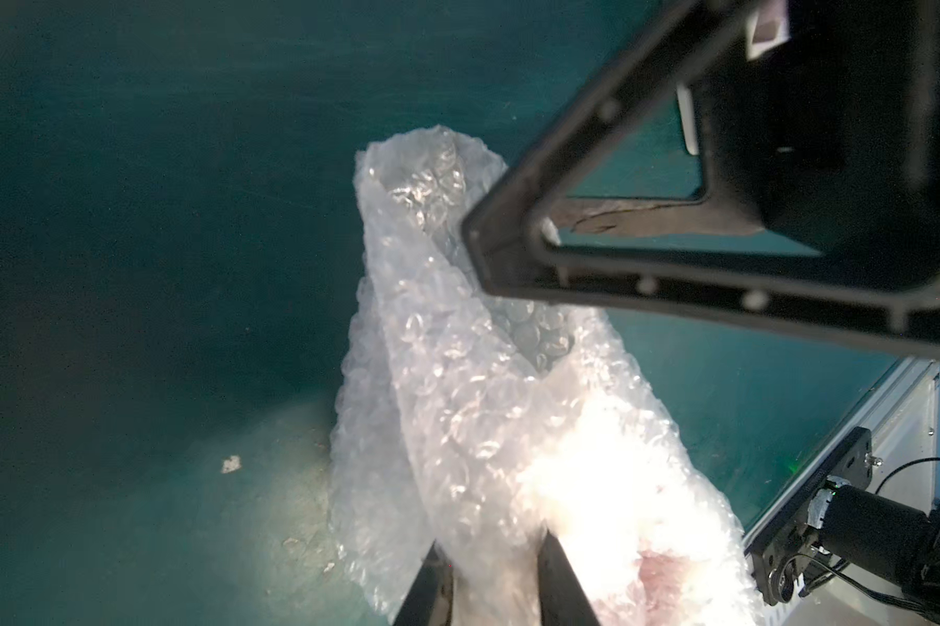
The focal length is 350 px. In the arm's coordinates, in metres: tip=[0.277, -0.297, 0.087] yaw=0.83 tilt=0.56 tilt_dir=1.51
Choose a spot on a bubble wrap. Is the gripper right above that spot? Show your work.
Bubble wrap: at (506, 431)
Going straight down, the gripper lands at: (497, 518)
Error right in the picture ≈ 0.000 m
Error up in the picture ≈ 0.025 m
Picture right, in the arm's axes = (cos(yaw), sin(yaw)) = (cos(0.83), sin(0.83)) = (0.675, 0.738)
Picture up, in the arm's axes = (-sin(yaw), cos(yaw)) = (-0.738, 0.675)
Move = error right × picture right + error up × picture up = 0.000 × (0.675, 0.738) + 0.025 × (-0.738, 0.675) = (-0.018, 0.017) m
New position = tip + move = (0.277, -0.297) + (-0.018, 0.017) = (0.259, -0.280) m
Length of the move = √((-0.018)² + 0.017²) = 0.025 m
Lined up (within 0.02 m)? 0.025 ≥ 0.02, so no
